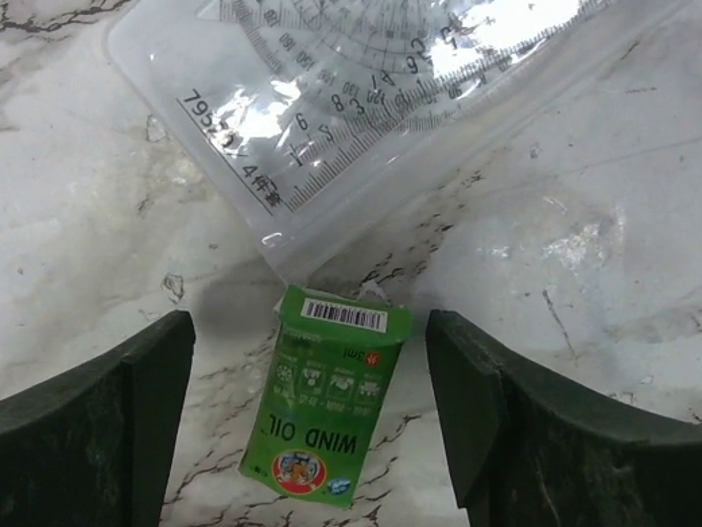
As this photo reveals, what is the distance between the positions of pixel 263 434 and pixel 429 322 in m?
0.055

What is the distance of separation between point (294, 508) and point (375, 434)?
0.040m

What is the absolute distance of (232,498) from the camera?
177 millimetres

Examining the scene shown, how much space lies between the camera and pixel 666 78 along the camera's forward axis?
0.429ft

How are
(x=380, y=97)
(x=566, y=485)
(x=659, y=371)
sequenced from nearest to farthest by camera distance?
(x=566, y=485), (x=380, y=97), (x=659, y=371)

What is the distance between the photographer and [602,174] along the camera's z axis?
5.45 inches

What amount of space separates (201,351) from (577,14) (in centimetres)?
13.5

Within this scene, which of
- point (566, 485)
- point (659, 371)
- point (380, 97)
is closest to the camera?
point (566, 485)

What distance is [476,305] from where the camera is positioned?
151mm

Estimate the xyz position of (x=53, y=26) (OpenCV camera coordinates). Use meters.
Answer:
(-0.077, -0.061, 0.132)

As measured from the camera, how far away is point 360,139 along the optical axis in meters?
0.136

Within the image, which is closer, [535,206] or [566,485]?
[566,485]

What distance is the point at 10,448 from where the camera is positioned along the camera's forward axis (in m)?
0.062

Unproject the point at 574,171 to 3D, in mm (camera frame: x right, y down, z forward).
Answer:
(58, -24, 139)

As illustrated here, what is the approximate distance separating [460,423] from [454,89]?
3.13 inches

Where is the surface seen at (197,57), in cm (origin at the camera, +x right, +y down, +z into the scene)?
(-3.9, -5.2, 13.2)

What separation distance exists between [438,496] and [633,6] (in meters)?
0.149

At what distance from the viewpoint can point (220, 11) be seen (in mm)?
129

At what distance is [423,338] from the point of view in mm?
155

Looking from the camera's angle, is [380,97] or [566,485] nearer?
[566,485]

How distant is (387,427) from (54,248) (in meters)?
0.113

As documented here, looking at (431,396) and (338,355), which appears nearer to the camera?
(338,355)

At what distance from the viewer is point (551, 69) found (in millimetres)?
130
